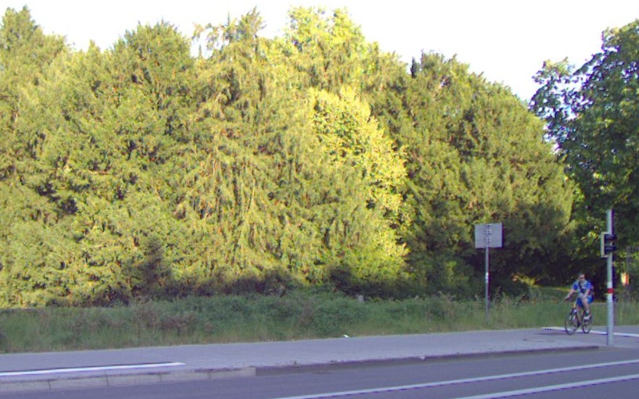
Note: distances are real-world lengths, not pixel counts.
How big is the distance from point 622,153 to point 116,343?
47979mm

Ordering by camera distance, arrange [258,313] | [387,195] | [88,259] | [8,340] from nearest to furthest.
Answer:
[8,340] < [258,313] < [88,259] < [387,195]

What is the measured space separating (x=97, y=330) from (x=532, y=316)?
17.0 m

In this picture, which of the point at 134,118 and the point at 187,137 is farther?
the point at 187,137

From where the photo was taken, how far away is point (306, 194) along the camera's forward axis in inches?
1712

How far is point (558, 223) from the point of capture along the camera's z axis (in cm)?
4982

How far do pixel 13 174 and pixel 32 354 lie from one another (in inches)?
1333

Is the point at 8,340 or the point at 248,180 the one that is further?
the point at 248,180

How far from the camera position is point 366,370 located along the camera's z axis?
13952 millimetres

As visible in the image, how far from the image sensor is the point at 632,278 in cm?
4691

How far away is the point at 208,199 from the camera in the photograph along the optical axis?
139ft

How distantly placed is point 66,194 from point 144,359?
2845cm

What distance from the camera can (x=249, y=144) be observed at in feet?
144

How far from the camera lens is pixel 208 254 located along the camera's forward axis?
41299mm

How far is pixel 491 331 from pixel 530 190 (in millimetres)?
27978

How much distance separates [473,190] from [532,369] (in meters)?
33.2

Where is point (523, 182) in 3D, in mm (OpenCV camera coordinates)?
(11326, -808, 47726)

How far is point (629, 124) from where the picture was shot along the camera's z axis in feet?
195

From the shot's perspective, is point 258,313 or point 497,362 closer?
point 497,362

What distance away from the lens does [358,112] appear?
4803 cm

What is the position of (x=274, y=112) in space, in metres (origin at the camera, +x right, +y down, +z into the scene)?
(-2.51, -4.49, 42.27)

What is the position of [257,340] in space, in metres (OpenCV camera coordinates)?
(-1.49, 3.24, 18.51)

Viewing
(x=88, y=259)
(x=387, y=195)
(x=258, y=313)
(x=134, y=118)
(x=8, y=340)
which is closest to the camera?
(x=8, y=340)
